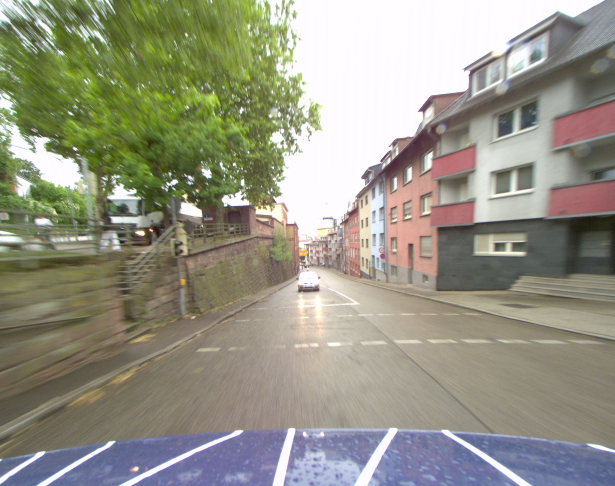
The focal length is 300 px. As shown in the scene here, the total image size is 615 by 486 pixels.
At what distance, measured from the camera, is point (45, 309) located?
4.28m

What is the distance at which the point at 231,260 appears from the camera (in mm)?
17455

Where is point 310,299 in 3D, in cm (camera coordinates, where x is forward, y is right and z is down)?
(1666, 11, 320)

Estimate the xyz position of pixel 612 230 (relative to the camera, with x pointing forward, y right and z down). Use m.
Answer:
(12.43, 11.72, -0.41)

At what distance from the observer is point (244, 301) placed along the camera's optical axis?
54.3 feet

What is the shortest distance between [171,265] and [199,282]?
2.04m

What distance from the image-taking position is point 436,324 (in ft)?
28.9

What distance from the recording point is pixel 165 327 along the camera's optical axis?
30.1 ft

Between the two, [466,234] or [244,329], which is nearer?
[244,329]

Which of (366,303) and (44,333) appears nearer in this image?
(44,333)

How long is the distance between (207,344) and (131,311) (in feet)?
7.56

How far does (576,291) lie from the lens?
473 inches

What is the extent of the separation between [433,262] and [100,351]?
60.7ft

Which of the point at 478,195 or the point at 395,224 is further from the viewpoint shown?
the point at 395,224

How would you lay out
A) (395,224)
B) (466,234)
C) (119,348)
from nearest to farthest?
(119,348)
(466,234)
(395,224)

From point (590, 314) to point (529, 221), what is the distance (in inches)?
238

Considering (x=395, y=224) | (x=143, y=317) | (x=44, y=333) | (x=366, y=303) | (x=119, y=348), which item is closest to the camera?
(x=44, y=333)

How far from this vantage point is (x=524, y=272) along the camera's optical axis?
560 inches

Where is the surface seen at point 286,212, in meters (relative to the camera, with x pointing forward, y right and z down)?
(73.01, -5.45, -6.95)

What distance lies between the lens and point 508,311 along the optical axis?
10385 millimetres

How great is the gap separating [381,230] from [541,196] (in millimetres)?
19948

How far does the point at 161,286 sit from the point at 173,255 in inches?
42.5

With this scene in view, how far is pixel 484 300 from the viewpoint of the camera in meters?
13.4
